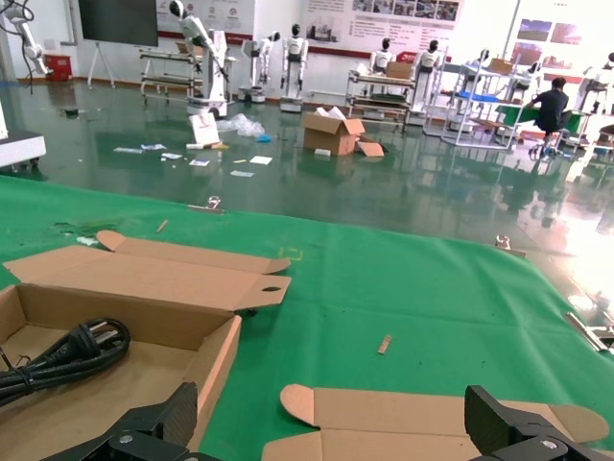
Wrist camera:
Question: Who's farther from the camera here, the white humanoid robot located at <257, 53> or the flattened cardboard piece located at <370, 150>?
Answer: white humanoid robot

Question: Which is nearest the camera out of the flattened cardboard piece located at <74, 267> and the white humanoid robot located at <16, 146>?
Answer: flattened cardboard piece

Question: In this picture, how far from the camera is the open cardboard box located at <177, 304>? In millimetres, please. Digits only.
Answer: 390

